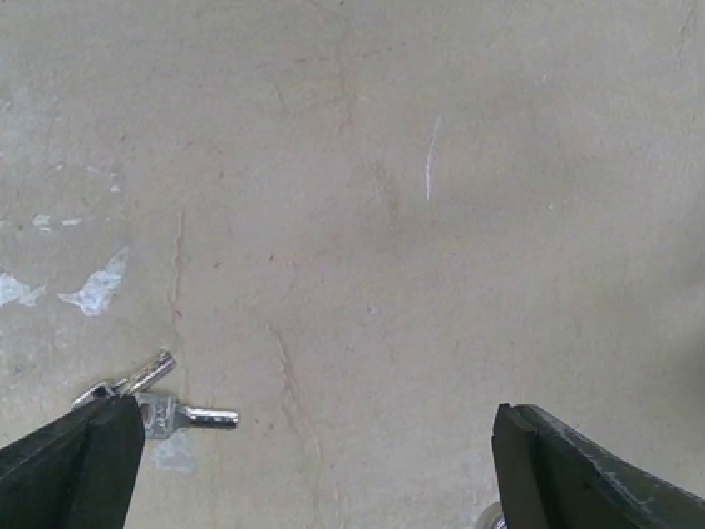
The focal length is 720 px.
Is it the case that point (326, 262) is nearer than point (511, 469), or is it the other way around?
point (511, 469)

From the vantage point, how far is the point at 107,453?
12.7cm

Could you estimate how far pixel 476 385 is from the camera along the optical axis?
305 millimetres

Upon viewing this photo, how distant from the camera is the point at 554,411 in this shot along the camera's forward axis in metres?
0.312

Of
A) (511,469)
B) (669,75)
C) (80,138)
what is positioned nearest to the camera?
(511,469)

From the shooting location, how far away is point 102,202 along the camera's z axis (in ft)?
0.910

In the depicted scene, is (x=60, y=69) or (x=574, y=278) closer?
(x=60, y=69)

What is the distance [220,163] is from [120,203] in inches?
1.65

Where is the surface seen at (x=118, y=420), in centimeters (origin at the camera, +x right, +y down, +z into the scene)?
(-4.4, 2.9, 13.2)

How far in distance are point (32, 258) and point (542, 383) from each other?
21.6 centimetres

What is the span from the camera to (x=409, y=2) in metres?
0.310

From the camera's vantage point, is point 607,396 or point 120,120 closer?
point 120,120

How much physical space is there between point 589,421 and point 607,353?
3.2 centimetres

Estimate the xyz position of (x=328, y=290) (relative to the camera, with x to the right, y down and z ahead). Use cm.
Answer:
(-1.0, 1.1, 29.4)

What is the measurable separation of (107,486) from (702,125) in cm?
31.5

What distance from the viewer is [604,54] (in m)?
0.329

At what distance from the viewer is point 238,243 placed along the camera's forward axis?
0.943ft

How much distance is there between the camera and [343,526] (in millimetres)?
289

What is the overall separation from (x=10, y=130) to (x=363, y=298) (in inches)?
5.94

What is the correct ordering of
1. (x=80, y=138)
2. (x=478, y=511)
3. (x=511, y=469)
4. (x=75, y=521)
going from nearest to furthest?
(x=75, y=521) < (x=511, y=469) < (x=80, y=138) < (x=478, y=511)

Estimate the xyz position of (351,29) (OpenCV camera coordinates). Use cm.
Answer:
(0.0, -9.8, 30.4)

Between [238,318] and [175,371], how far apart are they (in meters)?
0.032

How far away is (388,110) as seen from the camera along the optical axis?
305 millimetres
